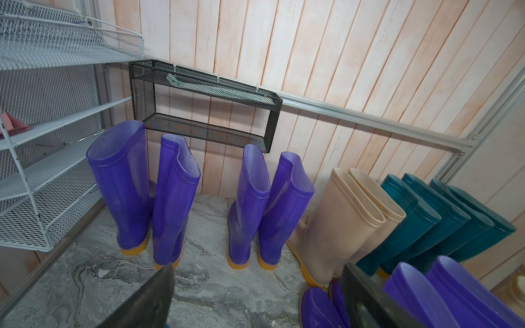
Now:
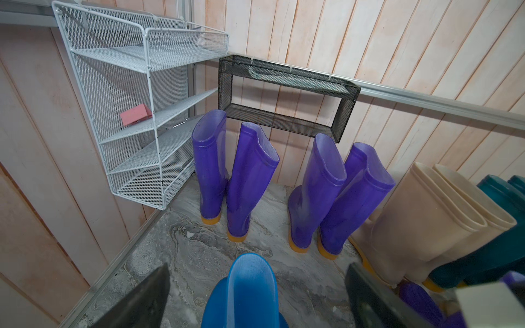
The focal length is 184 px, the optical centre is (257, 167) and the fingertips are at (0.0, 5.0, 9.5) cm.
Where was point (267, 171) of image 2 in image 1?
[187, 189]
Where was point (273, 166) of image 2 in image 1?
[193, 183]
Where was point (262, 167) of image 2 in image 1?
[182, 184]
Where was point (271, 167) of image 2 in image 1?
[192, 184]
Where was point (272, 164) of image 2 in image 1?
[192, 181]
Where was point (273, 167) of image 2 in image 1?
[193, 184]
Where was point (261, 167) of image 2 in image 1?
[181, 185]
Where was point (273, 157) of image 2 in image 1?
[192, 173]
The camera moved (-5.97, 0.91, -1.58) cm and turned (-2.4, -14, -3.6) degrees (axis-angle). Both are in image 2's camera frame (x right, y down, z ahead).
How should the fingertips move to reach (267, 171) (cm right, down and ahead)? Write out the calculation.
Same point in image 1: (187, 189)
Lens distortion: small
Without the rotation = (187, 189) rotated by (2.4, 14, 3.6) degrees = (234, 177)
Shift in x = 234 - 267 = -33 px
Pixels from centre = 234 - 257 = -23 px
Depth = (focal length * move right - pixels from centre * move ahead) / shift = (184 * (-5.97) - (-23) * (-1.58)) / (-33) = (-1098.48 - 36.34) / (-33) = -1134.82 / (-33) = 34.4 cm
Right of the camera: about 1.7 cm
Down from the camera: about 0.7 cm
From the fingertips = (right, down, depth) - fingertips = (1.7, 0.7, 34.4) - (0.0, 5.0, 9.5) = (1.7, -4.3, 24.9) cm
Between the fingers? no
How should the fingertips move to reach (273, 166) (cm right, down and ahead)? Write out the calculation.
Same point in image 1: (193, 183)
Lens distortion: small
Without the rotation = (193, 183) rotated by (2.4, 14, 3.6) degrees = (240, 172)
Shift in x = 240 - 273 = -33 px
Pixels from centre = 240 - 257 = -17 px
Depth = (focal length * move right - pixels from centre * move ahead) / shift = (184 * (-5.97) - (-17) * (-1.58)) / (-33) = (-1098.48 - 26.86) / (-33) = -1125.34 / (-33) = 34.1 cm
Right of the camera = (x - centre x) * depth / focal length = (273 - 257) * 34.1 / 184 = 3.0 cm
Down from the camera = (y - centre y) * depth / focal length = (166 - 167) * 34.1 / 184 = -0.2 cm
From the fingertips = (right, down, depth) - fingertips = (3.0, -0.2, 34.1) - (0.0, 5.0, 9.5) = (3.0, -5.2, 24.6) cm
Between the fingers? no
